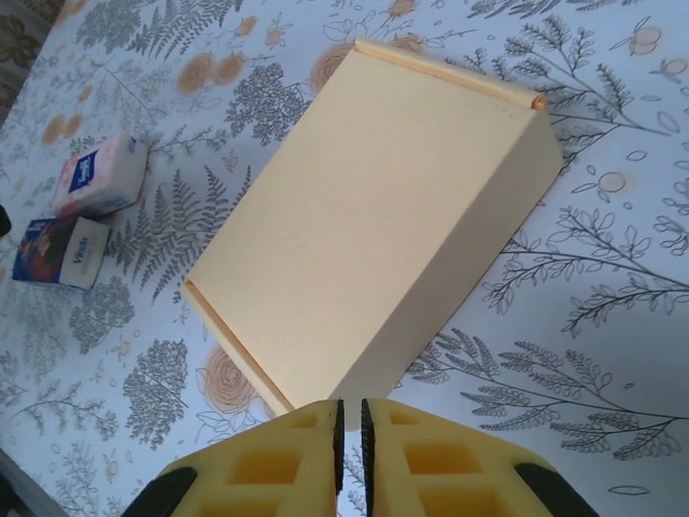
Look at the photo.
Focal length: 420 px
Which is closer: the spot at pixel x=238, y=249, the box @ x=377, y=215? Reply in plain English.
Comparing how far the spot at pixel x=238, y=249 and the box @ x=377, y=215 are from the camera, the nearer is the box @ x=377, y=215.

Quick one: depth of the spot at pixel x=152, y=383? Reply in plain English.
The distance between the lens and the spot at pixel x=152, y=383 is 25.5 cm.

Depth reading at the spot at pixel x=68, y=74? Reply in plain English.
Relative to the camera, the spot at pixel x=68, y=74 sits at a depth of 47.5 cm.

